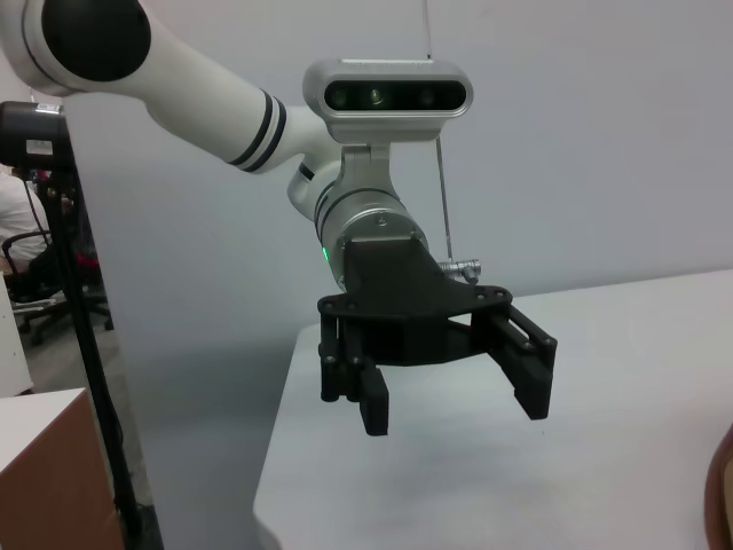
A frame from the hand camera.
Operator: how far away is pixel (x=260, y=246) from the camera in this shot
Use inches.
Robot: 32.9 inches
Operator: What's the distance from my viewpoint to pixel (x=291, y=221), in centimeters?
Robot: 82.6 centimeters
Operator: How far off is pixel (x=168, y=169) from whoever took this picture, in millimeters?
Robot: 807 millimeters
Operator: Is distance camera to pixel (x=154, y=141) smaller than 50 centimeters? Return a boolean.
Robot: false
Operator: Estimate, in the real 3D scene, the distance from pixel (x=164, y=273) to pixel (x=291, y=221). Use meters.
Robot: 0.168 meters
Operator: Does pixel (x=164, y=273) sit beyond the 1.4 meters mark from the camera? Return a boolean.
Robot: false
